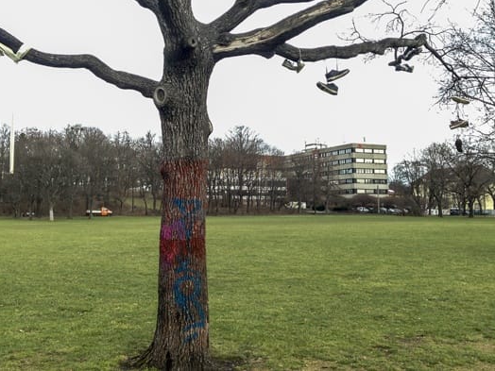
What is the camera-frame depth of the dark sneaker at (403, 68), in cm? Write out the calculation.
Edge pixels: (394, 66), (413, 69)
Physical span across the view ≈ 23.0 cm
Apparent span = √((413 - 394)² + (69 - 66)²) = 19 px
Focal length ≈ 510 px
Depth = focal length · physical span / apparent span = 510 · 23.0 / 19 = 617.4 cm
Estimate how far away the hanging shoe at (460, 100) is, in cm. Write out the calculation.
Edge pixels: (450, 98), (469, 102)
Physical span across the view ≈ 25.0 cm
Apparent span = √((469 - 450)² + (102 - 98)²) = 19 px
Depth = focal length · physical span / apparent span = 510 · 25.0 / 19 = 671.1 cm
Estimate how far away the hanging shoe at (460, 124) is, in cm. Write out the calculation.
Edge pixels: (448, 125), (468, 122)
Physical span across the view ≈ 28.0 cm
Apparent span = √((468 - 448)² + (125 - 122)²) = 20 px
Depth = focal length · physical span / apparent span = 510 · 28.0 / 20 = 714.0 cm
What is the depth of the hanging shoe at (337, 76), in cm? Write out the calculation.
Edge pixels: (325, 77), (349, 70)
Physical span across the view ≈ 30.2 cm
Apparent span = √((349 - 325)² + (77 - 70)²) = 25 px
Depth = focal length · physical span / apparent span = 510 · 30.2 / 25 = 616.1 cm
